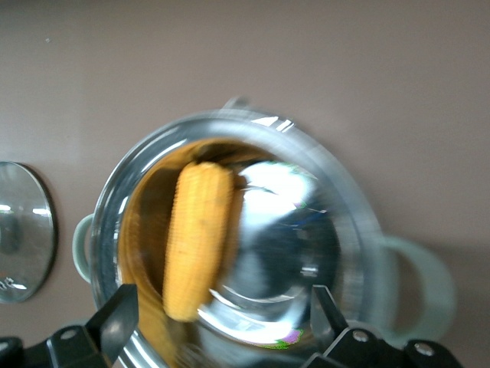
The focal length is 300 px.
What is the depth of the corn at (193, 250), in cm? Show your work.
True size ≈ 16.6 cm
Edge pixels: (181, 321), (209, 162)
Apparent size = √((209 − 181)² + (321 − 162)²) = 161 px
Depth = focal length × true size / apparent size = 300 × 16.6 / 161 = 30.9 cm
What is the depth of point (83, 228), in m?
0.297
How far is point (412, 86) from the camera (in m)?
0.294
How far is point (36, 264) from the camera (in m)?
0.479
